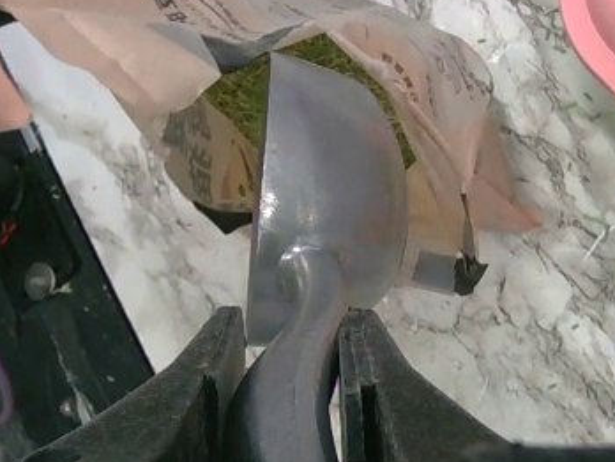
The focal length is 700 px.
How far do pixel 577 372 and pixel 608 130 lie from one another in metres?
0.140

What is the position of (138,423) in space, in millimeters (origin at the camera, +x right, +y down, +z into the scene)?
(-21, 24, 86)

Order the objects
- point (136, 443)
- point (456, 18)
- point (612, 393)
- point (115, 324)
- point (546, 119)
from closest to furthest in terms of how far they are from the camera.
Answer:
point (136, 443), point (612, 393), point (546, 119), point (456, 18), point (115, 324)

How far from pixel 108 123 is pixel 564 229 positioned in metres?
0.345

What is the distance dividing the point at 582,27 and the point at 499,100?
0.321 ft

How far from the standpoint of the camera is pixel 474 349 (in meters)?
0.415

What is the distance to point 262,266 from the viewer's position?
0.160m

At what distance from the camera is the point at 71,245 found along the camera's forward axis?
545mm

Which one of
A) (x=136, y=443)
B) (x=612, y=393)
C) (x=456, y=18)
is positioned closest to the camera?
(x=136, y=443)

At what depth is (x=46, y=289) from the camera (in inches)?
21.49

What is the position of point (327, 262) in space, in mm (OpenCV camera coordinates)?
(5, 7, 156)

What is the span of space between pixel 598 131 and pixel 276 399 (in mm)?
348

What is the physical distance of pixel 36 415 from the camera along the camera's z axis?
1.781 feet

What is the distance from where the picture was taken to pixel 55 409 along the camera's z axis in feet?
1.756

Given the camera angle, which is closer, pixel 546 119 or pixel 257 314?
pixel 257 314

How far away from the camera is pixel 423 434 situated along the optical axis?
0.267 ft

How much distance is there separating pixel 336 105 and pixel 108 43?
0.070 m

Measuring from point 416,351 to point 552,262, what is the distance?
0.321 feet

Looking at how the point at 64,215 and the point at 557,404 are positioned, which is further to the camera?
the point at 64,215

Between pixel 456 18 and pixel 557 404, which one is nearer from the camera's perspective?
pixel 557 404

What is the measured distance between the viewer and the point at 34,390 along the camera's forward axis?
545 mm

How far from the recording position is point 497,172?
39.9 centimetres

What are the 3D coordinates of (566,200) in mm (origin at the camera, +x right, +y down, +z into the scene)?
(151, -17, 401)
